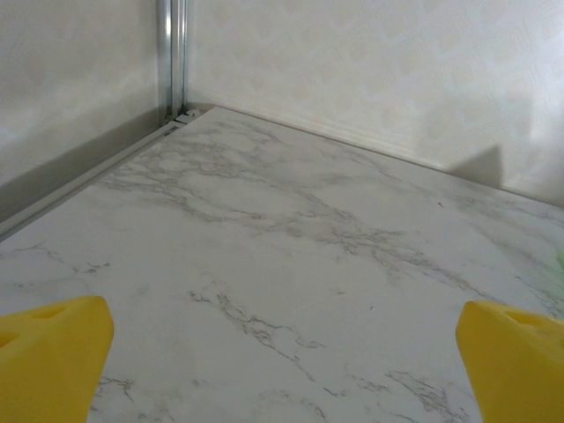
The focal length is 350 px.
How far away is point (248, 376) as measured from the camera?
19.9 cm

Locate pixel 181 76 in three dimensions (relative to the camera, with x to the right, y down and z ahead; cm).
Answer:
(-14.8, -19.9, 51.1)

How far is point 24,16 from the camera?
29.1cm

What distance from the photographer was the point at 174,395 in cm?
18.5

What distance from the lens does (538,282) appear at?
315 mm

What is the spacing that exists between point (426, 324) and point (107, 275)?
232mm

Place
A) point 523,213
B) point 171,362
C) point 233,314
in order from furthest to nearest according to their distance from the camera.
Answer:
point 523,213, point 233,314, point 171,362

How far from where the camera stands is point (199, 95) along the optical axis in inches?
20.89

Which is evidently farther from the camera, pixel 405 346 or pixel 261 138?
pixel 261 138

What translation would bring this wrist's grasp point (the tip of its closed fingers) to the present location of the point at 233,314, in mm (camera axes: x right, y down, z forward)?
(-33, 40, 137)

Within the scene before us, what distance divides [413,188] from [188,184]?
26.6cm

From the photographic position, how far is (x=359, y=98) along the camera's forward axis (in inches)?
18.13

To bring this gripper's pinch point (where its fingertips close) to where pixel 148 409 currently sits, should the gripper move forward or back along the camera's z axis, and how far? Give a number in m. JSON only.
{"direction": "forward", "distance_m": 0.081}

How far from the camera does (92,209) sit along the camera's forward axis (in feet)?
0.96

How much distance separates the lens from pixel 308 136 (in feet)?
1.62

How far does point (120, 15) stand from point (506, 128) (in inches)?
19.00

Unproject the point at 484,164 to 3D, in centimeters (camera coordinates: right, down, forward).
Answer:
(27.1, -6.1, 45.6)

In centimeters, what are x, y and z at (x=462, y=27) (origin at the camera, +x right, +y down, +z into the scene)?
(20.5, -20.6, 38.5)

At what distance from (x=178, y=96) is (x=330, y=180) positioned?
0.28 m

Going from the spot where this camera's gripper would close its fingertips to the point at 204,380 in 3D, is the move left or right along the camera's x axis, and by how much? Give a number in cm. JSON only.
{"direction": "left", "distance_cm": 4.4}

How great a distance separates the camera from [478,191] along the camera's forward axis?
0.45 m

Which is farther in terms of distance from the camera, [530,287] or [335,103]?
[335,103]

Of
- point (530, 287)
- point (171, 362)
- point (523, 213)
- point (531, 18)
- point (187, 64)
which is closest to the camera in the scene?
point (171, 362)

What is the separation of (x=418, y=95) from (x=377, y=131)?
69 mm

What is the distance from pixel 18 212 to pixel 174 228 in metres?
0.13

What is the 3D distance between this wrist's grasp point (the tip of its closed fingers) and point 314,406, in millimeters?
127

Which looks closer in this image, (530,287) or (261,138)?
(530,287)
